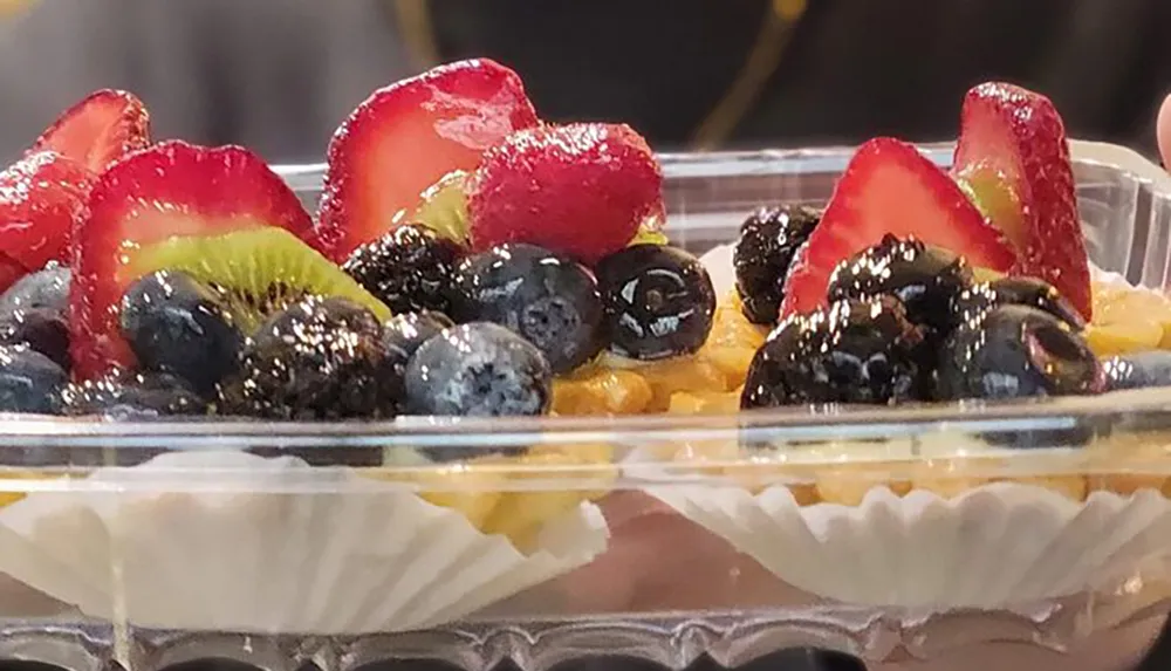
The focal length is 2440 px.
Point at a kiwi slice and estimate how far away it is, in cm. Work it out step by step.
Position in the image: (255, 271)
Edge pixels: (134, 254), (389, 308)
Size in the image = √((389 − 134)² + (308 − 254)²) = 261 px
Physical size ≈ 3.0 cm
Distance from the camera = focal length × physical size ÷ size in the image = 2440 × 3.0 ÷ 261 = 28.0 cm
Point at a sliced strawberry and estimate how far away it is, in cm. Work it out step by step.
Position in the image: (161, 217)
Edge pixels: (69, 324), (252, 153)
Size in the image = √((252 − 69)² + (324 − 153)²) = 250 px
Physical size ≈ 3.0 cm
Distance from the camera = focal length × physical size ÷ size in the image = 2440 × 3.0 ÷ 250 = 29.3 cm
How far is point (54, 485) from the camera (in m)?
0.26
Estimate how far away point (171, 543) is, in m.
0.26
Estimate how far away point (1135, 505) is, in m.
0.26
